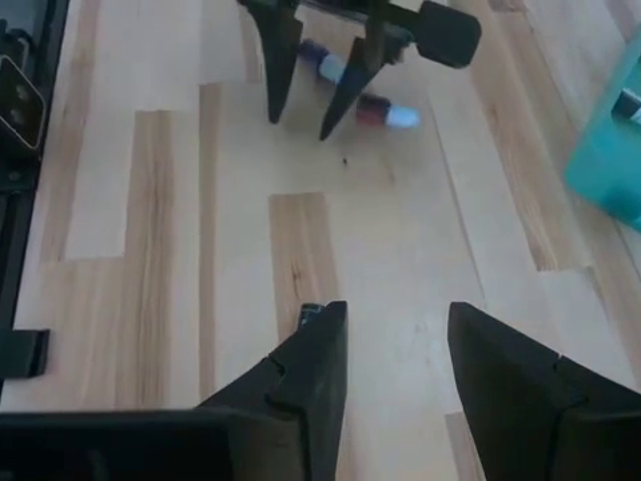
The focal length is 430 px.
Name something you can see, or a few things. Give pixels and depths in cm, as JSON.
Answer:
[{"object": "bottle", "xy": [374, 110], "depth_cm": 31.8}]

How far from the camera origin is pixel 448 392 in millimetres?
248

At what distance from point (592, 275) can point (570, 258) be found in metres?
0.018

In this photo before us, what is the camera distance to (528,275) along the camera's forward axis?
0.283m

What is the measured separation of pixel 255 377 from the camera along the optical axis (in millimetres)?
68

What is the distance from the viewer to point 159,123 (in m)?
0.316

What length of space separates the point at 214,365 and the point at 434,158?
208 mm

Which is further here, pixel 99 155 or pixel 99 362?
pixel 99 155

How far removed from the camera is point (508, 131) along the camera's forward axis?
337 mm

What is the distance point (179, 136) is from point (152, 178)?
37mm

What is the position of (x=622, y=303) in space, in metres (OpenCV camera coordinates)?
(0.207, 0.044, 0.278)

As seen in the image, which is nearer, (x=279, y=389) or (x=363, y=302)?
(x=279, y=389)

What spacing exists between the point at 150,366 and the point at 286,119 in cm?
19.0

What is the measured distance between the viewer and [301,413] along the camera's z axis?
58 millimetres

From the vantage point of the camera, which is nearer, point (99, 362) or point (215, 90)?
point (99, 362)

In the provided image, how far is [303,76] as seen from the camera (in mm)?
345

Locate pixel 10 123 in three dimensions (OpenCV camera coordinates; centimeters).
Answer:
(-17.7, -6.7, 26.3)

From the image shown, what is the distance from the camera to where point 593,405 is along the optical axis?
55 millimetres
